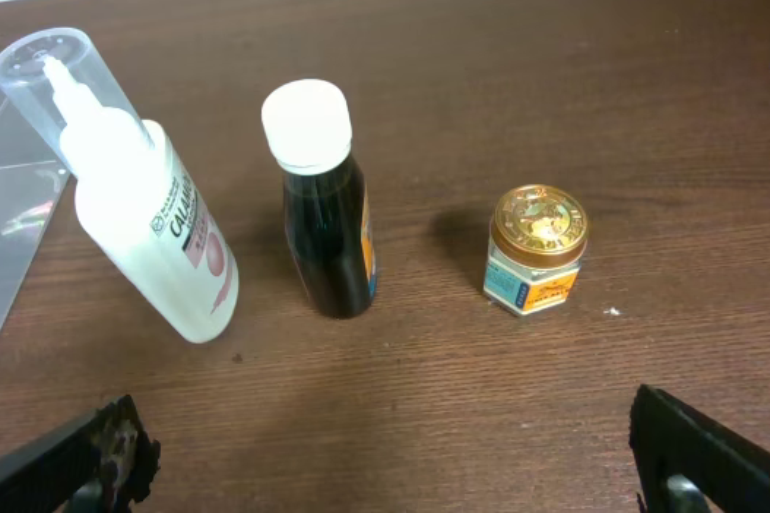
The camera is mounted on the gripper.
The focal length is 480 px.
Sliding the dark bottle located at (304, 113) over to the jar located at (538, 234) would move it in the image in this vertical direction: down.
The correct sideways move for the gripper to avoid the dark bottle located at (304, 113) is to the right.
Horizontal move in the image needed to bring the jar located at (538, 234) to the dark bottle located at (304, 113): left.
